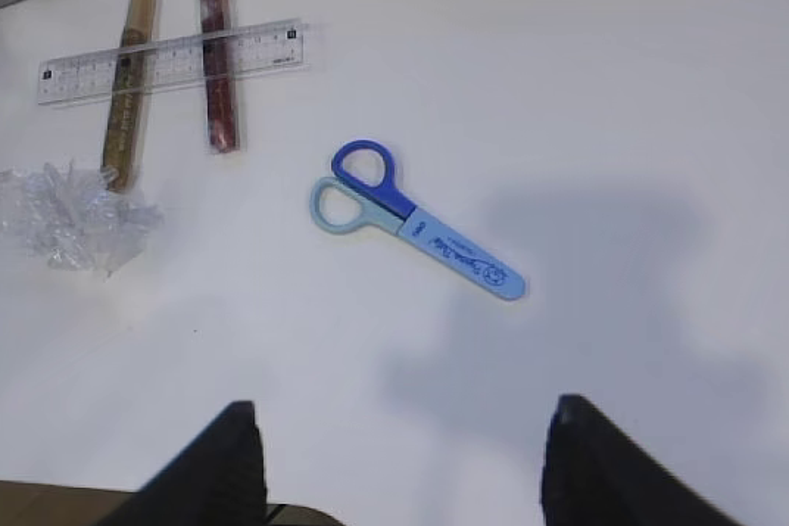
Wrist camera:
The distance separating the blue scissors at pixel <418, 221> from the fingertips is 24.5 centimeters.
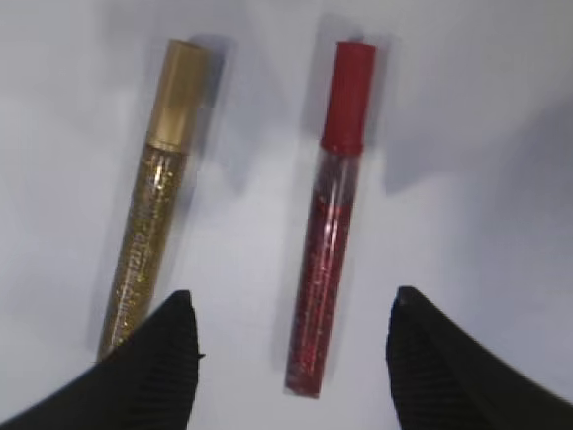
The distance separating the red glitter glue tube at pixel <326, 225> from the fingertips is 4.3 centimeters.
